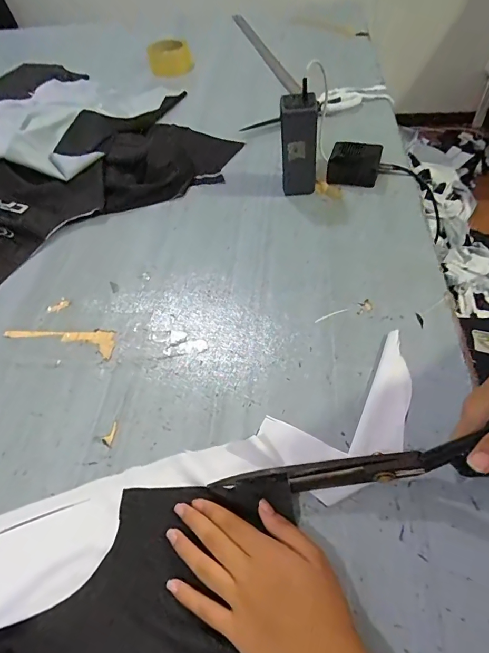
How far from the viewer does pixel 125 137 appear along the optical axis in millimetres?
681

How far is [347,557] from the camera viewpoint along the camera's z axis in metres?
0.312

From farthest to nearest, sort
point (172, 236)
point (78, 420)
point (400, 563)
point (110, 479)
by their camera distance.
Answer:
point (172, 236) > point (78, 420) > point (110, 479) > point (400, 563)

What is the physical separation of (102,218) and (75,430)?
34.2 cm

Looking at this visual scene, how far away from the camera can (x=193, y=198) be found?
0.623 m

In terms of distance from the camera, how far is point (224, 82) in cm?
93.3

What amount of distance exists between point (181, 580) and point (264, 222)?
0.453 meters

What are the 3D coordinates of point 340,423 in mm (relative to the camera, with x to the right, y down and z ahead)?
(94, 95, 380)

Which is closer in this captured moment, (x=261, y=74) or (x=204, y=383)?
(x=204, y=383)

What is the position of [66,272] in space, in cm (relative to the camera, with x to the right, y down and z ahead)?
(-24.7, -7.5, 53.7)

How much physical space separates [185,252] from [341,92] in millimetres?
506

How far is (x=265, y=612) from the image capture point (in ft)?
0.886

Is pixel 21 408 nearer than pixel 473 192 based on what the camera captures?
Yes

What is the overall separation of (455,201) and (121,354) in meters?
1.549

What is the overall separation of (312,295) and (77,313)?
0.995 feet

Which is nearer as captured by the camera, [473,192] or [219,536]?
[219,536]

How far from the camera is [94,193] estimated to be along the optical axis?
618 mm

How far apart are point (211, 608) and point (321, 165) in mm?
573

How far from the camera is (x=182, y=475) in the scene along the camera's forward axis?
1.183 ft

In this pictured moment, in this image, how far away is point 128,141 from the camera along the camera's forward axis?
26.41 inches

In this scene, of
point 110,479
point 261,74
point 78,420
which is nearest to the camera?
point 110,479

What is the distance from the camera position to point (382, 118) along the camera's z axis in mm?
761

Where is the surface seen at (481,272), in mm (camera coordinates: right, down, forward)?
(812, -185, 1330)
